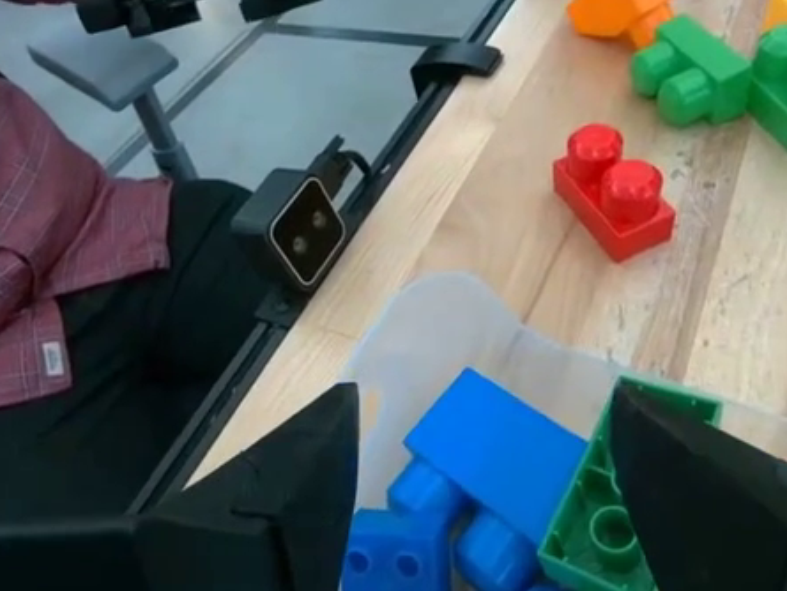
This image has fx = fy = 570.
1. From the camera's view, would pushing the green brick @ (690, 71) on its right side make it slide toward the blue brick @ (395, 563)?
yes
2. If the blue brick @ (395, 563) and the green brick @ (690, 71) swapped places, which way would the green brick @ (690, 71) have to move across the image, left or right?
left
